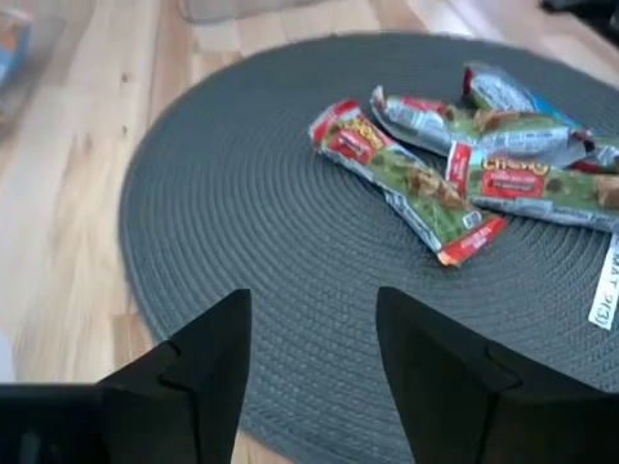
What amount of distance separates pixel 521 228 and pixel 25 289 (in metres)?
0.271

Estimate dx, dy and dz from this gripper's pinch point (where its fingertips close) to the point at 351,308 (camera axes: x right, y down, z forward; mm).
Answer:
(18, 17, 95)

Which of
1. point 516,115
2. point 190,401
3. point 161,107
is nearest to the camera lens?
point 190,401

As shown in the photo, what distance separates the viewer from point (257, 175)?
10.41 inches

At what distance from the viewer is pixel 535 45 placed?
0.391 metres

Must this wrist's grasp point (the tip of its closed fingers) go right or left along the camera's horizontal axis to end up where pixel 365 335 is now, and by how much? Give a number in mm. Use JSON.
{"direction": "right", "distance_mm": 24}

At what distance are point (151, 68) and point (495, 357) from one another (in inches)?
14.42

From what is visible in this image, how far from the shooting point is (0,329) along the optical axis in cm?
19.2

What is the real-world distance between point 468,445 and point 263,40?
390 millimetres

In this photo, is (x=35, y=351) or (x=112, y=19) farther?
(x=112, y=19)

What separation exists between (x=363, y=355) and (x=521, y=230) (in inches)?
4.79

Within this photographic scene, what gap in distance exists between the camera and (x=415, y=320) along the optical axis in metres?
0.085

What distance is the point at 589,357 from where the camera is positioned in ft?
0.632

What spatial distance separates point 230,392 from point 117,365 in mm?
129

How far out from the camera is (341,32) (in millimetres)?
398

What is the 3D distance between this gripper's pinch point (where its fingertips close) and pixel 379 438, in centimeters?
8.8

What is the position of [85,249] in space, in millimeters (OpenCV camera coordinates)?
(-126, 10, 225)

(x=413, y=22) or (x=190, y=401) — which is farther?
(x=413, y=22)

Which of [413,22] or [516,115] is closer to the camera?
[516,115]

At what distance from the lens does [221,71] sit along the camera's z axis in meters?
0.347

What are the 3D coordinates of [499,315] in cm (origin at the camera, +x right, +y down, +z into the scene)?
(9.0, 4.0, 20.5)

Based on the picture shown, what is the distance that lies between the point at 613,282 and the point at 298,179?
0.575ft

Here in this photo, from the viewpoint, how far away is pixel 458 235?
0.716 ft

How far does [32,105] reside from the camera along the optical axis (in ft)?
1.035

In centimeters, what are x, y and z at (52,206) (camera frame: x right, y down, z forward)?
(-15.8, -1.6, 24.5)

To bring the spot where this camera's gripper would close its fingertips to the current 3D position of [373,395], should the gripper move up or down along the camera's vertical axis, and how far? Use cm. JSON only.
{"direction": "down", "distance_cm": 4.9}

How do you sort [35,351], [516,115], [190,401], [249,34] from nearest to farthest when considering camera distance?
[190,401] < [35,351] < [516,115] < [249,34]
